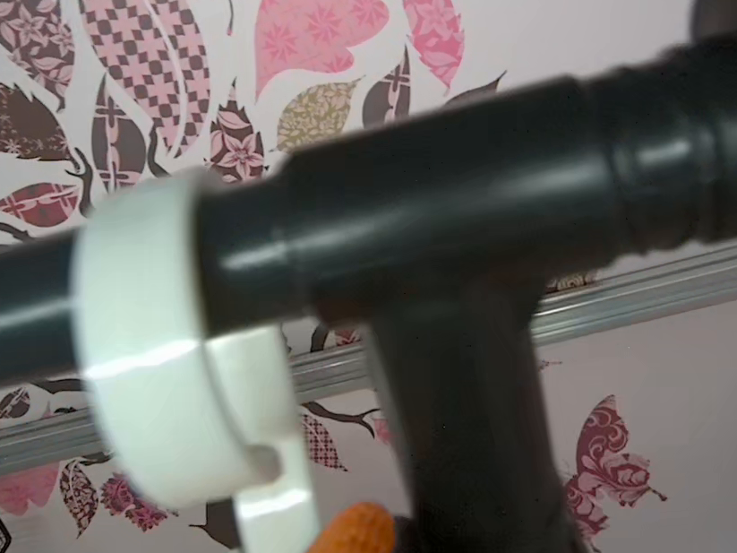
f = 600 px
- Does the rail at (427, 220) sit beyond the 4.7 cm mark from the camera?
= yes
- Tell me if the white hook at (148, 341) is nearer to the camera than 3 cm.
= no
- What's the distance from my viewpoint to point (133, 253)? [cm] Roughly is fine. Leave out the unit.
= 7
